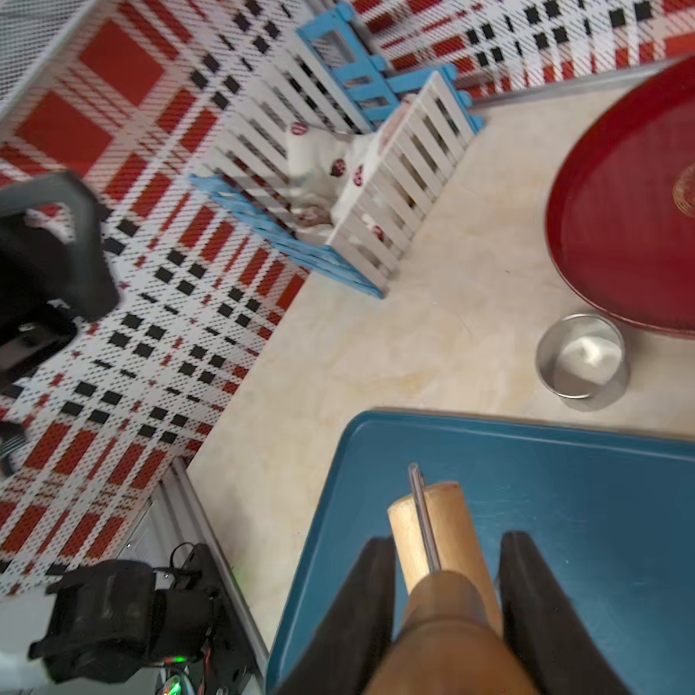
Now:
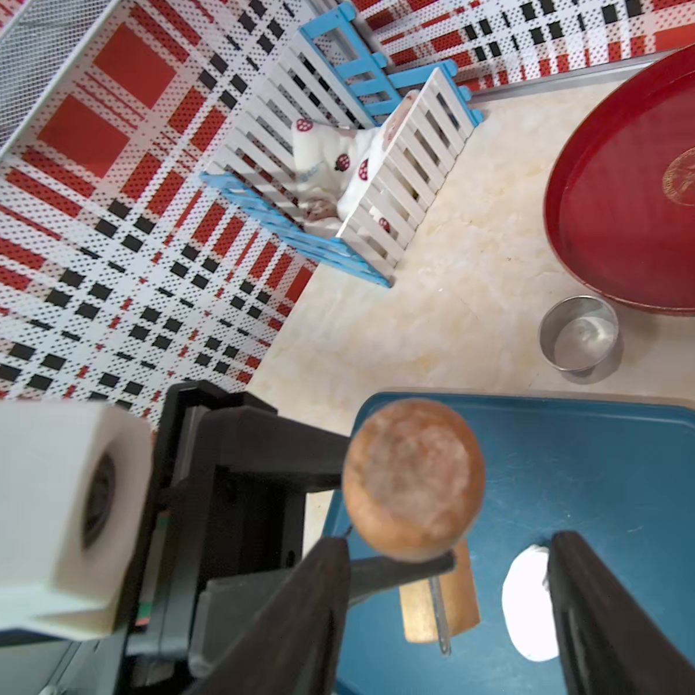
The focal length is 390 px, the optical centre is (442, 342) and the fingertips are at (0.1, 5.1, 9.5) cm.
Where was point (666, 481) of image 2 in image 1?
[677, 528]
